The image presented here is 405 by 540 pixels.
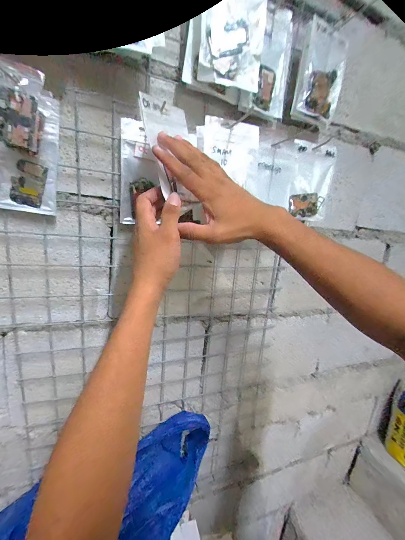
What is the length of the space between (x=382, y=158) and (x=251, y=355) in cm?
65.7

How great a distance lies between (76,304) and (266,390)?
1.847 ft

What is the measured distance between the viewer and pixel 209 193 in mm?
321

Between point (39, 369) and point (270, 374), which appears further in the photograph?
point (270, 374)

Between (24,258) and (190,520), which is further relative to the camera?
(190,520)

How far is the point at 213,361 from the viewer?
61.5 centimetres

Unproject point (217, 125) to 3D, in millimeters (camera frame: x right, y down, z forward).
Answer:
(24, -228, 380)

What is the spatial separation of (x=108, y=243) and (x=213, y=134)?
0.876ft

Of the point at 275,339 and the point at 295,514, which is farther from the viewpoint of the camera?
the point at 295,514

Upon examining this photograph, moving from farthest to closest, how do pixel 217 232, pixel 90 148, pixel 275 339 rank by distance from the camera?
pixel 275 339 → pixel 90 148 → pixel 217 232

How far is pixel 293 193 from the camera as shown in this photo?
49.4 centimetres

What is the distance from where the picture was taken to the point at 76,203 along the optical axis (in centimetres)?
41.6

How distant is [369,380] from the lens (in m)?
0.88

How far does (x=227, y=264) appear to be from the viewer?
1.825ft

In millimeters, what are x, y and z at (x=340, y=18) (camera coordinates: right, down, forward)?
(254, -462, 442)

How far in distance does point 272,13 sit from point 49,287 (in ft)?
1.98

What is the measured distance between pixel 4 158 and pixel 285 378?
80.8cm

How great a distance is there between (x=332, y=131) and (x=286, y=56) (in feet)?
0.67

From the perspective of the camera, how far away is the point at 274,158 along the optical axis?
457mm

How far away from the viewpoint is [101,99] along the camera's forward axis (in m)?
0.39

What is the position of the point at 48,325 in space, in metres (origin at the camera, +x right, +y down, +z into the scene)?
(-0.291, 0.106, 0.455)

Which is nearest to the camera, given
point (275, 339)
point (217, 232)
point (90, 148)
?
point (217, 232)

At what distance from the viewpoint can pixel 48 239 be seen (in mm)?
414
